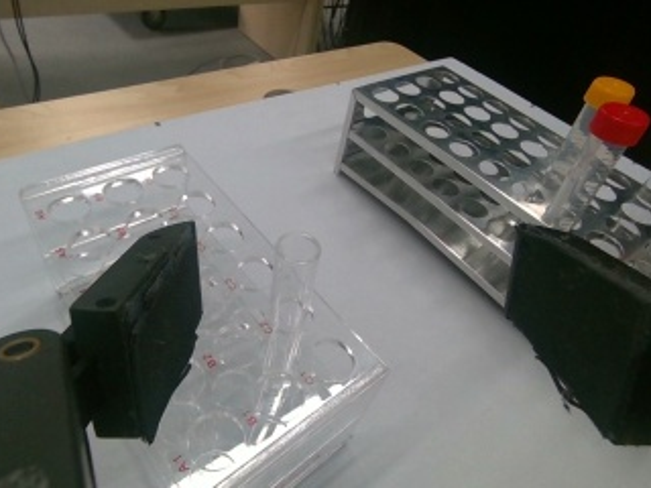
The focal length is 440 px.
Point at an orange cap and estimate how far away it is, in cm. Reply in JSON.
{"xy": [609, 88], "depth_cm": 23.2}
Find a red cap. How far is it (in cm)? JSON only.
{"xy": [621, 120], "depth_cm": 19.1}
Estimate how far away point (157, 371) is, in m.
0.075
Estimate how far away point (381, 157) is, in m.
0.308
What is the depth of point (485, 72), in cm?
114.8
